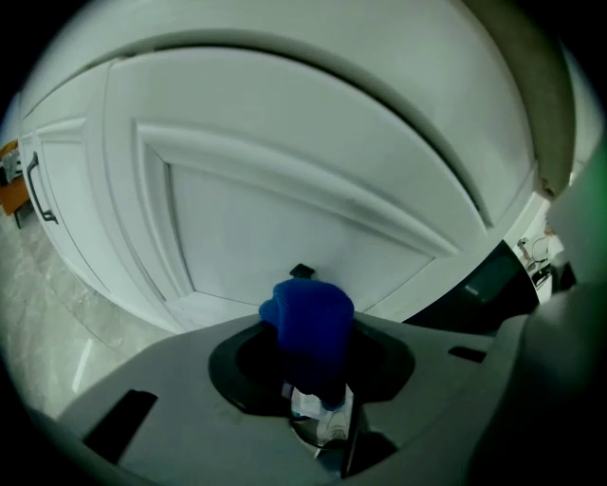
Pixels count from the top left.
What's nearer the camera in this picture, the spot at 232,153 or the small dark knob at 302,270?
It looks like the spot at 232,153 is nearer.
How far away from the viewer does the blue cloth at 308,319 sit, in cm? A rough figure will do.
Its depth is about 7cm.
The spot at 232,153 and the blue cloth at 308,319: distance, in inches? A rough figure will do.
Straight line: 3in.
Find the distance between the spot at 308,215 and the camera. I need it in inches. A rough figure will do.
The camera is 3in from the spot at 308,215.
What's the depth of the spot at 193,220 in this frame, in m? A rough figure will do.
Its depth is about 0.07m.
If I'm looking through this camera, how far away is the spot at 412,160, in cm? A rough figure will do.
Its depth is about 5cm.
